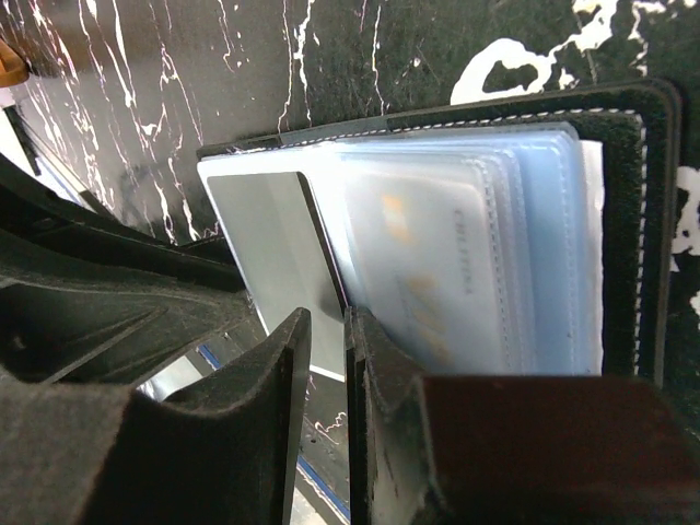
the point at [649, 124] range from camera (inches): 2.7
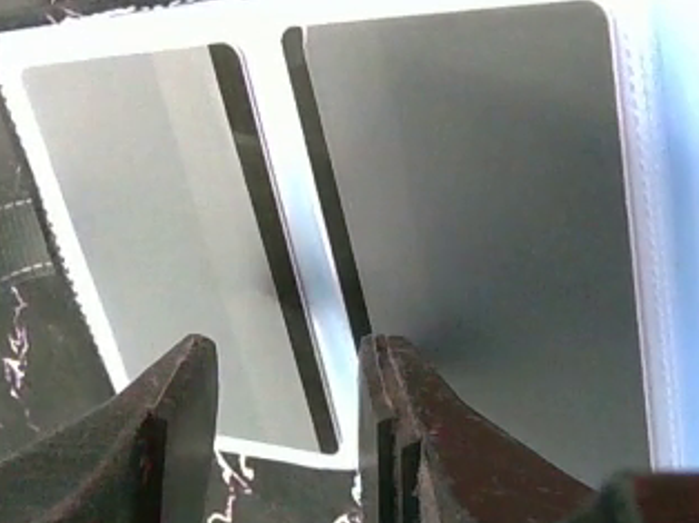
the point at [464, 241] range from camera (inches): 5.4
